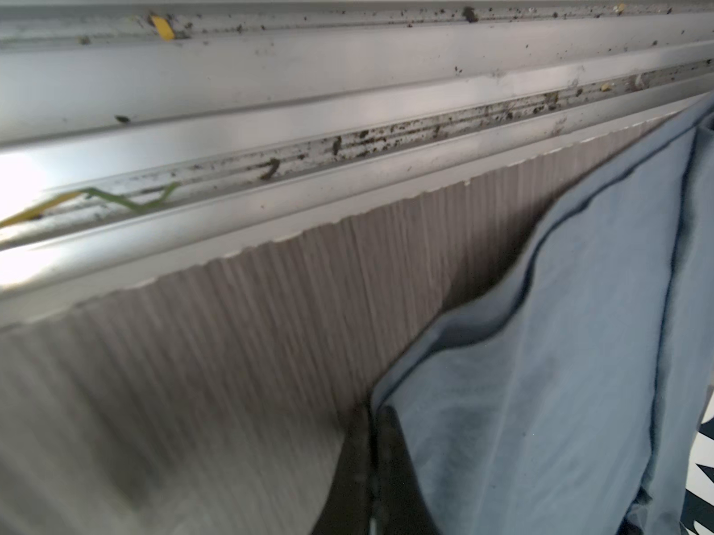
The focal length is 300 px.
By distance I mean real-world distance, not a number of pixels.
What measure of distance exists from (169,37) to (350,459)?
0.390 ft

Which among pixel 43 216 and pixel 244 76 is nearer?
pixel 43 216

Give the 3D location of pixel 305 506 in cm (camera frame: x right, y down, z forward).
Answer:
(-1.6, 7.0, 9.8)

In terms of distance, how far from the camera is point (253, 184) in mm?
89

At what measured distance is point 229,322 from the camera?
70 millimetres

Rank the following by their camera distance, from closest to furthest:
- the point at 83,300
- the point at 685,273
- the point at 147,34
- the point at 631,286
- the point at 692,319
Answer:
the point at 83,300
the point at 147,34
the point at 631,286
the point at 685,273
the point at 692,319

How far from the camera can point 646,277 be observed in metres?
0.154

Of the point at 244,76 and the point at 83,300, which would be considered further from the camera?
the point at 244,76

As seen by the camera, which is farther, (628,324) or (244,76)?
(628,324)

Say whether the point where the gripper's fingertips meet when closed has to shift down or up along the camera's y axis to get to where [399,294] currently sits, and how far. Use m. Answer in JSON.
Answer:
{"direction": "up", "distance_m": 0.040}

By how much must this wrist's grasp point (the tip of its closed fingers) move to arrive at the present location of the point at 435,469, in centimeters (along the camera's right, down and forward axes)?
(2.8, 2.8, 2.5)

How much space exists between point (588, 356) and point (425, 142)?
12.8cm

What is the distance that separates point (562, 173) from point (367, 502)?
0.378 feet

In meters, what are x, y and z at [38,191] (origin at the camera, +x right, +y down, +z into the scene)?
(-0.066, -0.015, 0.065)

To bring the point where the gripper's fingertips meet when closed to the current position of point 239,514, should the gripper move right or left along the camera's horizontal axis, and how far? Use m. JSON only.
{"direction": "left", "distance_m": 0.036}

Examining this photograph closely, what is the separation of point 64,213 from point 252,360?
0.054 metres

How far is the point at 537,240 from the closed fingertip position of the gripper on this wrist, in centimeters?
8.6

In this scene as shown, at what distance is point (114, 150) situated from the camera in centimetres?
6.8

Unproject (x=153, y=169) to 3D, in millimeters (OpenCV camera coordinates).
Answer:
(-48, -22, 72)

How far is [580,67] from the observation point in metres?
0.126

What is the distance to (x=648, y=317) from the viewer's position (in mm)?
172

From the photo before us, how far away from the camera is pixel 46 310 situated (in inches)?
2.20

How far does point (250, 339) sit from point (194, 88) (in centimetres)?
7.1

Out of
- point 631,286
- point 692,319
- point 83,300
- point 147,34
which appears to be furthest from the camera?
point 692,319

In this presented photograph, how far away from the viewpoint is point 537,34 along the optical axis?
0.144 m

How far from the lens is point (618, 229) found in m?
0.126

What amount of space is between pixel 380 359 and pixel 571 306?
0.090 meters
